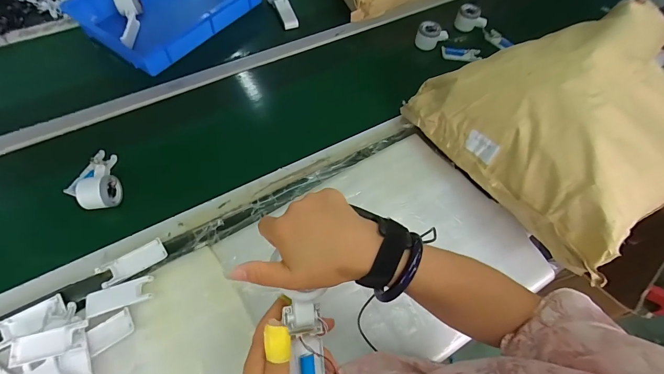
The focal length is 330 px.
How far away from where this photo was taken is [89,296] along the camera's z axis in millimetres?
530

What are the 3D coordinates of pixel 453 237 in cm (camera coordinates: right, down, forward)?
(23.4, 9.6, 63.1)

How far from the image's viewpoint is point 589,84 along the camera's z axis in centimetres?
52.7

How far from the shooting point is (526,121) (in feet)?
1.733

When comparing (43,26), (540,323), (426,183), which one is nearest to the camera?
(540,323)

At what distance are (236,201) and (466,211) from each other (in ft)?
1.465

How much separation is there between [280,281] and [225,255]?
328mm

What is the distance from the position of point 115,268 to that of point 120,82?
0.509 meters

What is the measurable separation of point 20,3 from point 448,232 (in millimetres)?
1215

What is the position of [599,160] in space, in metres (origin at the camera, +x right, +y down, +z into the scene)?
(0.413, -0.041, 0.507)

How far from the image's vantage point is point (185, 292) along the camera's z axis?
543mm

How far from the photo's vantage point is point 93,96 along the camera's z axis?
0.802 metres

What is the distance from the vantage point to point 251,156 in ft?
2.777

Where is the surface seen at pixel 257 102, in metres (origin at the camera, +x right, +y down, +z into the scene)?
(-0.193, -0.220, 0.856)

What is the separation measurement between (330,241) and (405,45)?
0.815 metres

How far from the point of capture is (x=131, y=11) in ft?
2.725

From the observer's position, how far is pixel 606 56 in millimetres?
555

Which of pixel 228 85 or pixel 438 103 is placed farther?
pixel 228 85

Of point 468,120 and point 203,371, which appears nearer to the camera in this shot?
point 203,371

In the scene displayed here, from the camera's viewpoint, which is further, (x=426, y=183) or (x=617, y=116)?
(x=426, y=183)

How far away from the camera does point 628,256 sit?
770 mm

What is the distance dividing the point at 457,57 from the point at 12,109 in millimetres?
1073

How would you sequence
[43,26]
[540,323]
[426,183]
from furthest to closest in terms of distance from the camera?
1. [43,26]
2. [426,183]
3. [540,323]
